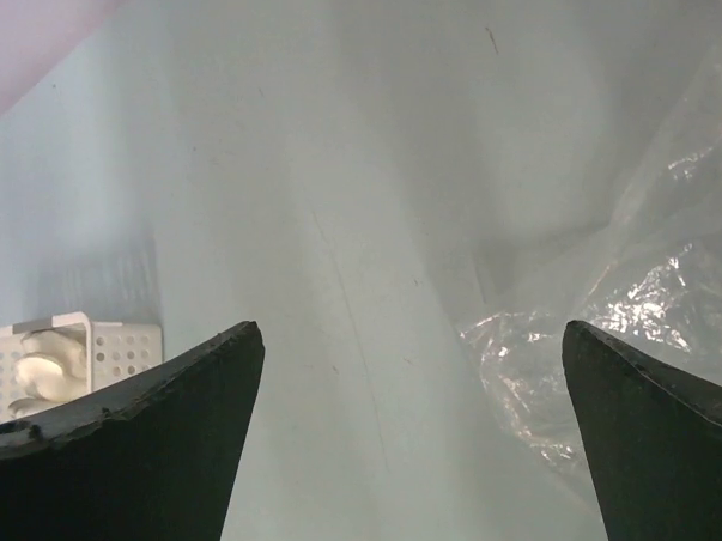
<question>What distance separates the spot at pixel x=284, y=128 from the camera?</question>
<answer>49.2 cm.</answer>
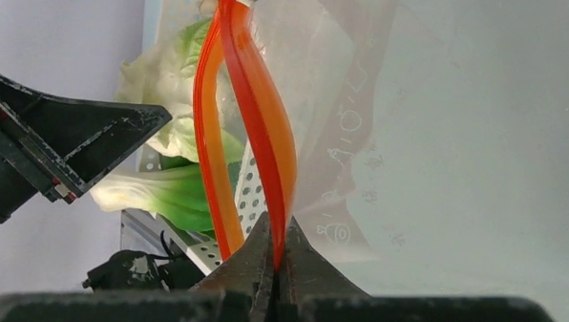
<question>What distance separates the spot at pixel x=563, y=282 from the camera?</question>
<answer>25.8 cm.</answer>
